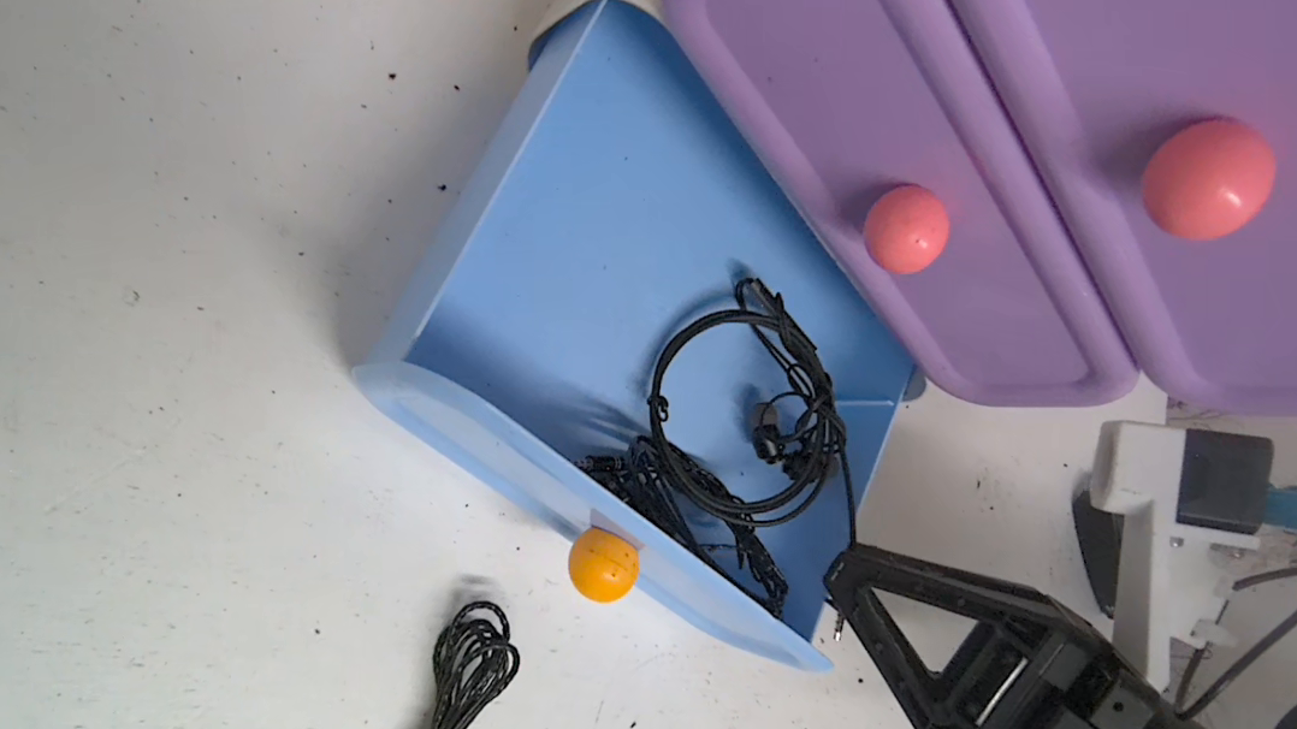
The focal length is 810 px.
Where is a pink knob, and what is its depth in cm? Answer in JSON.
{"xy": [1208, 178], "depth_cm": 16.7}
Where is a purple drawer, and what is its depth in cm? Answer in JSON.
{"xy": [807, 13], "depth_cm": 19.4}
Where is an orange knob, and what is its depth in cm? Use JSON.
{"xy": [606, 564], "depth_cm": 25.1}
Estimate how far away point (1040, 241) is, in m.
0.22
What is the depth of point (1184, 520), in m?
0.27
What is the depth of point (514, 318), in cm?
27.6
